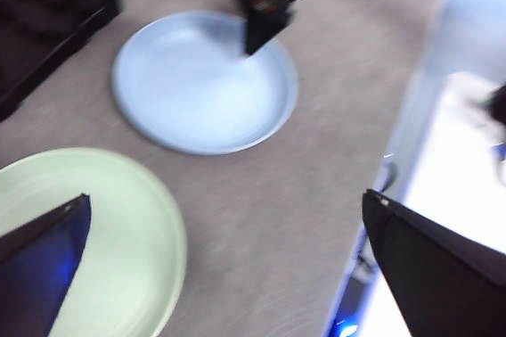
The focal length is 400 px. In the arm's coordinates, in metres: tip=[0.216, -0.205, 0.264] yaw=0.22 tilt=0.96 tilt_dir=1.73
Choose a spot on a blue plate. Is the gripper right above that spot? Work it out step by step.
Blue plate: pixel (188, 87)
Going straight down, the gripper lands at: (205, 324)
Error right in the picture ~ -0.027 m
Error up in the picture ~ 0.246 m
Picture right, in the arm's axes = (cos(yaw), sin(yaw)) = (cos(0.22), sin(0.22)) = (0.976, 0.218)
Picture up, in the arm's axes = (-sin(yaw), cos(yaw)) = (-0.218, 0.976)
Move = error right * picture right + error up * picture up = -0.027 * (0.976, 0.218) + 0.246 * (-0.218, 0.976) = (-0.080, 0.234) m
Goal = tip + move = (0.216, -0.205) + (-0.080, 0.234) = (0.136, 0.029) m
Distance to move = sqrt((-0.080)**2 + 0.234**2) = 0.247 m
Lined up (within 0.02 m)? 0.247 >= 0.02, so no
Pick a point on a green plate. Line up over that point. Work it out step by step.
Green plate: pixel (125, 290)
Going straight down, the gripper lands at: (205, 324)
Error right in the picture ~ -0.069 m
Error up in the picture ~ 0.025 m
Picture right, in the arm's axes = (cos(yaw), sin(yaw)) = (cos(0.22), sin(0.22)) = (0.976, 0.218)
Picture up, in the arm's axes = (-sin(yaw), cos(yaw)) = (-0.218, 0.976)
Move = error right * picture right + error up * picture up = -0.069 * (0.976, 0.218) + 0.025 * (-0.218, 0.976) = (-0.073, 0.009) m
Goal = tip + move = (0.216, -0.205) + (-0.073, 0.009) = (0.143, -0.196) m
Distance to move = sqrt((-0.073)**2 + 0.009**2) = 0.074 m
Lined up before moving (within 0.02 m)? 0.074 >= 0.02, so no
